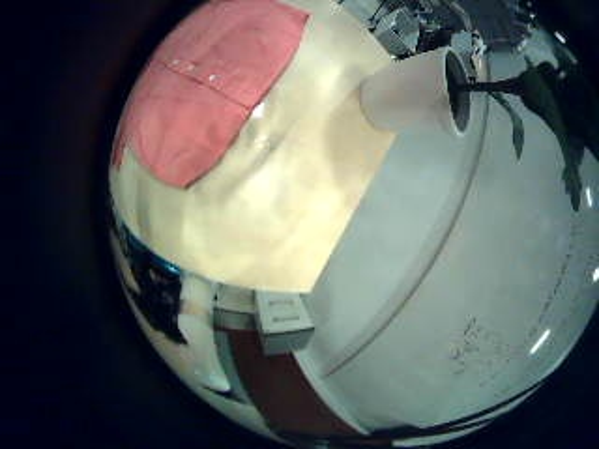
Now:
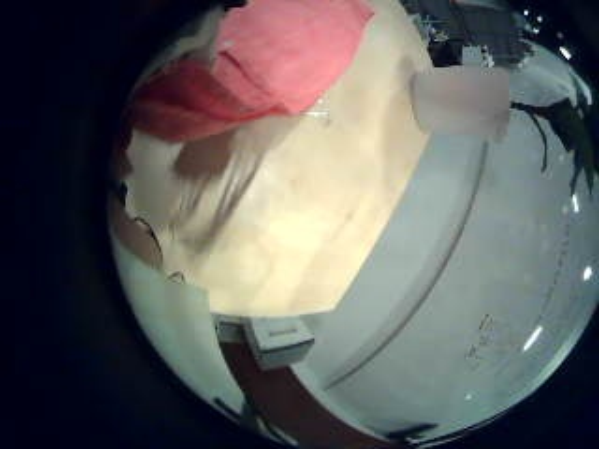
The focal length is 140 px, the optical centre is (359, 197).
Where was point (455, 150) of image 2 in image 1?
[450, 144]
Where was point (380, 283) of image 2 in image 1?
[371, 277]
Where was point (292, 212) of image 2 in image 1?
[255, 210]
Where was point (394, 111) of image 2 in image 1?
[338, 120]
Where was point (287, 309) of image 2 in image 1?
[264, 285]
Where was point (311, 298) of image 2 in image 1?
[283, 278]
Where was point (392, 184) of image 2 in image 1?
[348, 185]
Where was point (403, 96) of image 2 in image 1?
[350, 103]
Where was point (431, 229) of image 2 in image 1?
[420, 226]
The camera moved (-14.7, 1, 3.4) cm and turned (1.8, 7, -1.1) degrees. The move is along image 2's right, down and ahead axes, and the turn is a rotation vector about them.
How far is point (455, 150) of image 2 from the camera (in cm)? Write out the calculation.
In image 1: (450, 144)
Lens distortion: too large to triangulate
Estimated depth ≈ 73.4 cm
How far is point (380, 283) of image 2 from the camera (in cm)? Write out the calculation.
In image 1: (371, 277)
Lens distortion: too large to triangulate
Estimated depth ≈ 69.9 cm
